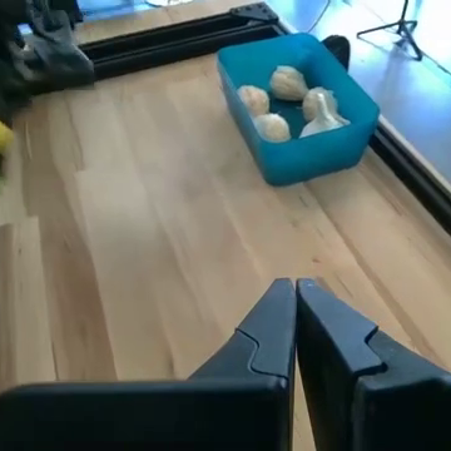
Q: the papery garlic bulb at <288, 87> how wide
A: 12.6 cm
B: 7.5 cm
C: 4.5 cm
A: C: 4.5 cm
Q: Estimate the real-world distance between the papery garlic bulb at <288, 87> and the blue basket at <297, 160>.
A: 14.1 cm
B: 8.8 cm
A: A: 14.1 cm
